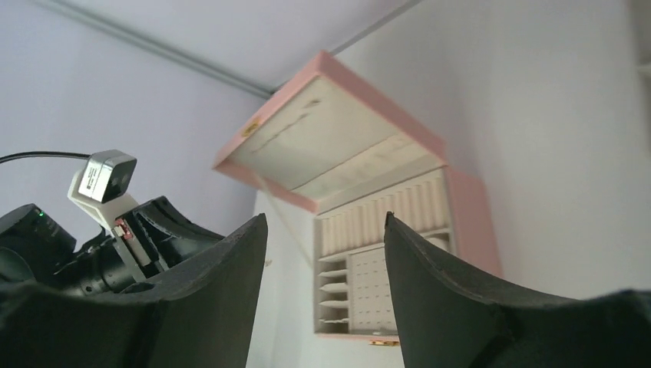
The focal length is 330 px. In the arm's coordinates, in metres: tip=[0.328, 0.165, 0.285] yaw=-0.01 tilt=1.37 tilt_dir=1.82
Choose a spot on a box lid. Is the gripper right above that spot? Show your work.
Box lid: pixel (331, 142)
Where the gripper would land: (557, 264)
Offset right in the image ≈ -0.147 m
Offset up in the image ≈ 0.140 m
Image right, in the arm's axes = (cos(yaw), sin(yaw)) = (cos(-0.01), sin(-0.01)) = (1.000, -0.010)
Image up, in the arm's axes = (-sin(yaw), cos(yaw)) = (0.010, 1.000)
Move = offset right × image right + offset up × image up = -0.147 × (1.000, -0.010) + 0.140 × (0.010, 1.000) = (-0.146, 0.141) m
New position = tip + move = (0.328, 0.165) + (-0.146, 0.141) = (0.182, 0.306) m
Distance to move = √((-0.146)² + 0.141²) = 0.203 m
Lined up (within 0.02 m)? 0.203 ≥ 0.02, so no
